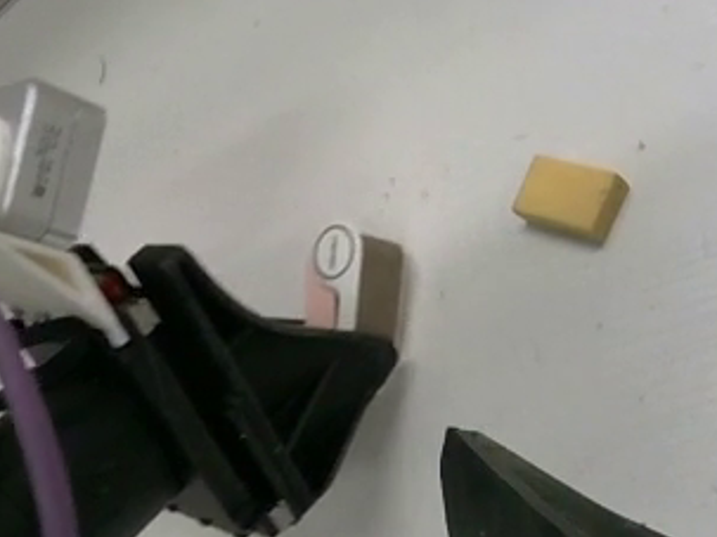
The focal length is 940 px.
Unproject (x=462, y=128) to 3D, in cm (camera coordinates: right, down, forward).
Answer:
(4.0, -5.5, 38.6)

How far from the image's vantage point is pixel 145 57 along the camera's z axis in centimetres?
53.2

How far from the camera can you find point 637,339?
0.319 m

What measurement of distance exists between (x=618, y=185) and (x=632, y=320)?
0.046 meters

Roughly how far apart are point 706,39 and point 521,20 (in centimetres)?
7.4

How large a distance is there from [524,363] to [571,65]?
114mm

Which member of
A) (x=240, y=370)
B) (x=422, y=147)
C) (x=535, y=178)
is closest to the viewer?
(x=240, y=370)

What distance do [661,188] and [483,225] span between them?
65 millimetres

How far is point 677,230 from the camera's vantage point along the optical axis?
323 mm

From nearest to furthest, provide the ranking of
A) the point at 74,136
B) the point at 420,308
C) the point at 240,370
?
1. the point at 74,136
2. the point at 240,370
3. the point at 420,308

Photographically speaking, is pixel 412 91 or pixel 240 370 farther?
pixel 412 91

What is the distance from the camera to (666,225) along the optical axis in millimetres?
325

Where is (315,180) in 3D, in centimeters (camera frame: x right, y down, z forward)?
(-2.0, -3.9, 42.4)

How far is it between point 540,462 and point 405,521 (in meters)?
0.056

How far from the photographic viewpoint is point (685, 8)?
13.64 inches

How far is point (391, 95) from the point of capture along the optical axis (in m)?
0.414

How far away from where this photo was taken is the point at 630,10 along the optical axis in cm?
35.8

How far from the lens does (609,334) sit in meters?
0.324

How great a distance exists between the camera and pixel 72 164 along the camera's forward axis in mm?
246

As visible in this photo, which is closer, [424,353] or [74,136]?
[74,136]

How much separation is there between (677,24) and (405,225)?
12.0cm

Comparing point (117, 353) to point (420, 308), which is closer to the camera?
point (117, 353)

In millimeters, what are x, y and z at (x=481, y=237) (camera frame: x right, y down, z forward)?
(45, -11, 365)
